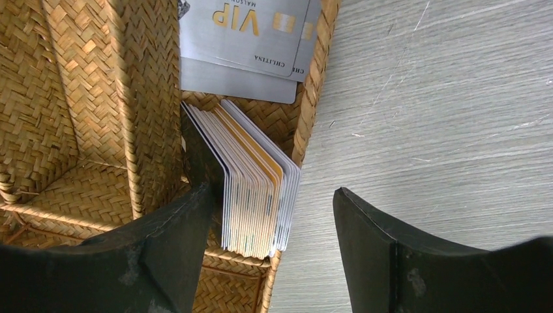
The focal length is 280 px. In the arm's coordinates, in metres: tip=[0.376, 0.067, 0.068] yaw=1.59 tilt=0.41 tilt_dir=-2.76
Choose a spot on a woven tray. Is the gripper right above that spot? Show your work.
Woven tray: at (90, 160)
Where the gripper would land: (272, 189)
Offset right in the image ≈ -0.154 m
Offset up in the image ≈ -0.024 m, after correcting for the viewing angle (in raw pixels, the point is above the landing spot)
Image right, in the arm's axes = (cos(yaw), sin(yaw)) = (cos(1.59), sin(1.59)) = (-0.019, 1.000)
Image up, in the arm's axes = (-sin(yaw), cos(yaw)) = (-1.000, -0.019)
Move = offset right × image right + offset up × image up = -0.154 × (-0.019, 1.000) + (-0.024) × (-1.000, -0.019) = (0.027, -0.154) m
New position = tip + move = (0.376, 0.067) + (0.027, -0.154) = (0.403, -0.087) m
Length of the move = √(0.027² + (-0.154)²) = 0.156 m
Lined up (within 0.02 m)? 0.156 ≥ 0.02, so no
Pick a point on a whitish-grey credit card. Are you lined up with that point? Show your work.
Whitish-grey credit card: at (242, 32)
Where the gripper would land: (272, 189)
Offset right in the image ≈ -0.025 m
Offset up in the image ≈ 0.072 m
Image right, in the arm's axes = (cos(yaw), sin(yaw)) = (cos(1.59), sin(1.59)) = (-0.019, 1.000)
Image up, in the arm's axes = (-sin(yaw), cos(yaw)) = (-1.000, -0.019)
Move = offset right × image right + offset up × image up = -0.025 × (-0.019, 1.000) + 0.072 × (-1.000, -0.019) = (-0.072, -0.026) m
New position = tip + move = (0.376, 0.067) + (-0.072, -0.026) = (0.304, 0.041) m
Length of the move = √((-0.072)² + (-0.026)²) = 0.077 m
Lined up (within 0.02 m)? 0.077 ≥ 0.02, so no
